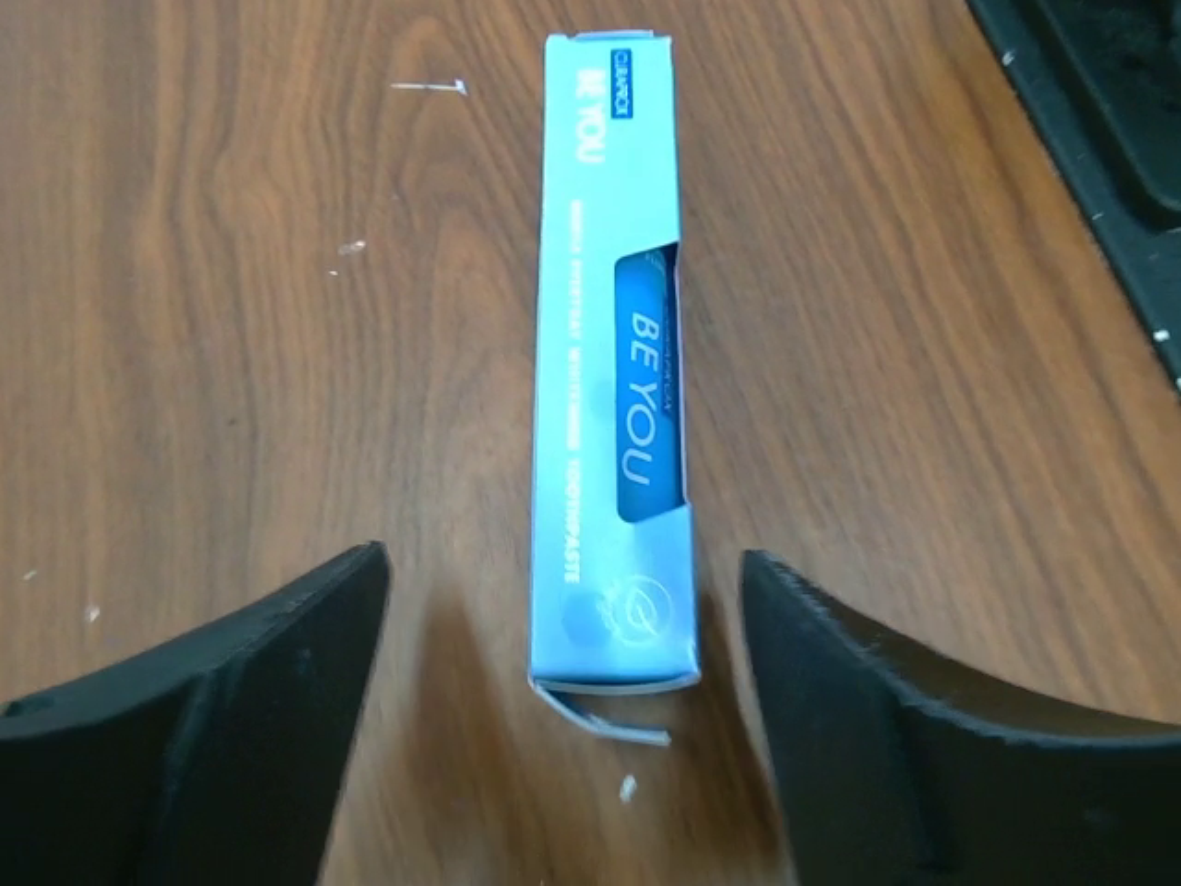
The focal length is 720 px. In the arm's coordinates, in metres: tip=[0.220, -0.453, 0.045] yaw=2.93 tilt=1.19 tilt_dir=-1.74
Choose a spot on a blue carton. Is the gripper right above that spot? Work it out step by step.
Blue carton: at (613, 619)
Going straight down, the gripper lands at: (562, 567)
Error right in the picture ≈ 0.011 m
Error up in the picture ≈ -0.012 m
Picture right, in the arm's axes = (cos(yaw), sin(yaw)) = (cos(2.93), sin(2.93)) = (-0.978, 0.210)
Picture up, in the arm's axes = (-sin(yaw), cos(yaw)) = (-0.210, -0.978)
Move = error right * picture right + error up * picture up = 0.011 * (-0.978, 0.210) + (-0.012) * (-0.210, -0.978) = (-0.008, 0.014) m
Goal = tip + move = (0.220, -0.453) + (-0.008, 0.014) = (0.212, -0.439) m
Length of the move = sqrt((-0.008)^2 + 0.014^2) = 0.016 m
Lined up (within 0.02 m)? 0.016 < 0.02, so yes
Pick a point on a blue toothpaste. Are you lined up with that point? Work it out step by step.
Blue toothpaste: at (646, 368)
Going straight down, the gripper lands at: (562, 567)
Error right in the picture ≈ 0.018 m
Error up in the picture ≈ 0.047 m
Picture right, in the arm's axes = (cos(yaw), sin(yaw)) = (cos(2.93), sin(2.93)) = (-0.978, 0.210)
Picture up, in the arm's axes = (-sin(yaw), cos(yaw)) = (-0.210, -0.978)
Move = error right * picture right + error up * picture up = 0.018 * (-0.978, 0.210) + 0.047 * (-0.210, -0.978) = (-0.027, -0.042) m
Goal = tip + move = (0.220, -0.453) + (-0.027, -0.042) = (0.193, -0.495) m
Length of the move = sqrt((-0.027)^2 + (-0.042)^2) = 0.050 m
Lined up (within 0.02 m)? 0.050 >= 0.02, so no
